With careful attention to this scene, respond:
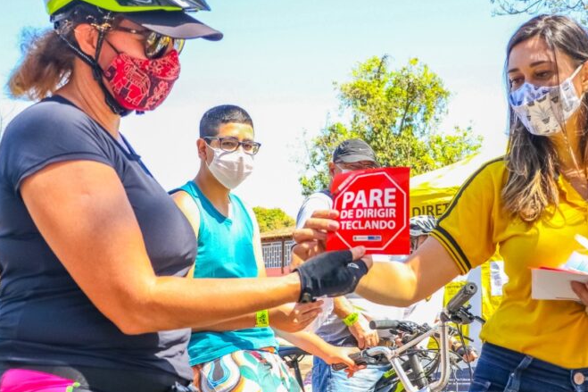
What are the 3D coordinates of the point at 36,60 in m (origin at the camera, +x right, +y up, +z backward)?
(-0.63, 0.33, -1.88)

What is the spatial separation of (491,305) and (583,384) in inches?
209

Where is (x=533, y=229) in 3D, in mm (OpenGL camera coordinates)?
(744, -103, -2328)

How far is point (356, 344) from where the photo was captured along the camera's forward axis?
531 cm

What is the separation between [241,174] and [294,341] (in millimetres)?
1169

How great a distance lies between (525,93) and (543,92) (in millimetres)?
61

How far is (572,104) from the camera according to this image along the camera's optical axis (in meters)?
2.47

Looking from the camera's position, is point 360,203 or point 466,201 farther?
point 466,201

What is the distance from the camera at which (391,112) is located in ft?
85.8

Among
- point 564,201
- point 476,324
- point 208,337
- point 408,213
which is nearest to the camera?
point 408,213

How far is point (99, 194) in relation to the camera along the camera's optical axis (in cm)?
151

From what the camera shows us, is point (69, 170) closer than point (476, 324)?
Yes

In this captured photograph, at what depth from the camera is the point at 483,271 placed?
7370 mm

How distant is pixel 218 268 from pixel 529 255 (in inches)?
65.8

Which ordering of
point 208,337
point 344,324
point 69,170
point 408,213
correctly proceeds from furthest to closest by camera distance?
point 344,324, point 208,337, point 408,213, point 69,170

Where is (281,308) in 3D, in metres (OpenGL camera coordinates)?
(-0.05, -0.45, -3.05)

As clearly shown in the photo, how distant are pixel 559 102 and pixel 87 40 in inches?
59.4

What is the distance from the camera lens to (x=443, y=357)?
14.7ft

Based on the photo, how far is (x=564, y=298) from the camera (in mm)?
2115

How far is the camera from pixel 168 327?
1559mm

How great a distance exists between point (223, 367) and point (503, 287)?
1.44 metres

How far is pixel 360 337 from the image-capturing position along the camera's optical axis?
5062 mm

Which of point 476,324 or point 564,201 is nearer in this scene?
point 564,201
